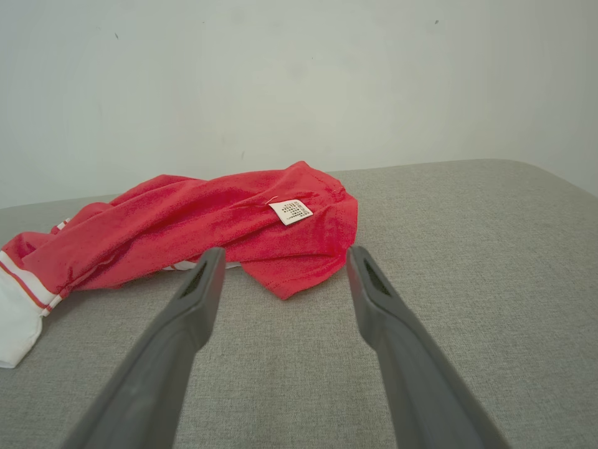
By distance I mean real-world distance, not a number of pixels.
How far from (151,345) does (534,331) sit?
233 mm

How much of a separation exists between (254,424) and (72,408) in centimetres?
12.3

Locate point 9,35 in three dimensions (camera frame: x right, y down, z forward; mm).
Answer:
(-548, -359, 562)

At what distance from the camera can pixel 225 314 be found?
0.23 m

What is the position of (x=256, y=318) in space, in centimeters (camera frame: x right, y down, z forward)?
(-3.1, 7.0, 22.3)

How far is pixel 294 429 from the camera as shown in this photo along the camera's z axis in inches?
6.40

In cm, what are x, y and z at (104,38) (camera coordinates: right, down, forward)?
(-35.7, -34.1, 56.4)

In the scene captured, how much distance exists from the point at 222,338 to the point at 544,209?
35.0 cm

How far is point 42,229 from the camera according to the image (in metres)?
0.39

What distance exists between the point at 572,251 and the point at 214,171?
23.79 inches

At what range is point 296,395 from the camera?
0.580 feet

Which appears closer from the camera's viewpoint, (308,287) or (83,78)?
(308,287)

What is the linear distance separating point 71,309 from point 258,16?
0.54 m

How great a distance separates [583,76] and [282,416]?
2.549ft

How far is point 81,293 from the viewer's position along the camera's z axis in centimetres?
26.2

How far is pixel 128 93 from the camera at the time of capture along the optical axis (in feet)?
1.98

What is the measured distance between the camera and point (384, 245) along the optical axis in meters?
0.28

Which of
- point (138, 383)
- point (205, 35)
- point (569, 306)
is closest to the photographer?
point (138, 383)

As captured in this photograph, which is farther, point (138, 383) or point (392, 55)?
point (392, 55)

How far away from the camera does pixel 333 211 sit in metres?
0.25

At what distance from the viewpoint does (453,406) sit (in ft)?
0.18

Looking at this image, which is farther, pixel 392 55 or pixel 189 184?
pixel 392 55

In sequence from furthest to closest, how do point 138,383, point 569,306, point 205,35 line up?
point 205,35, point 569,306, point 138,383
